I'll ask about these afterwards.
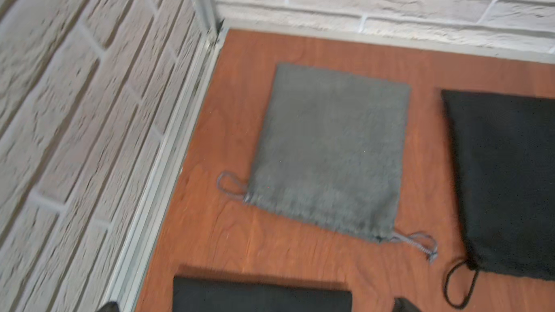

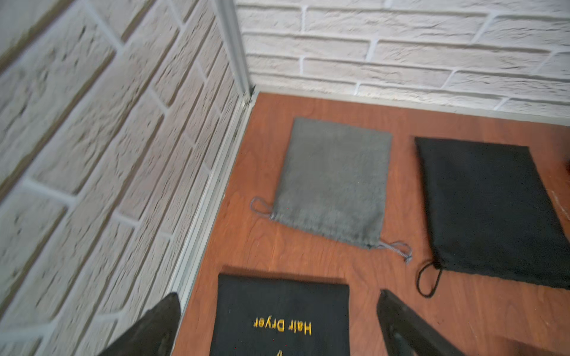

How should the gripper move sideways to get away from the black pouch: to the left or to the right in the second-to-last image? left
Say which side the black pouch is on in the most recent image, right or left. right
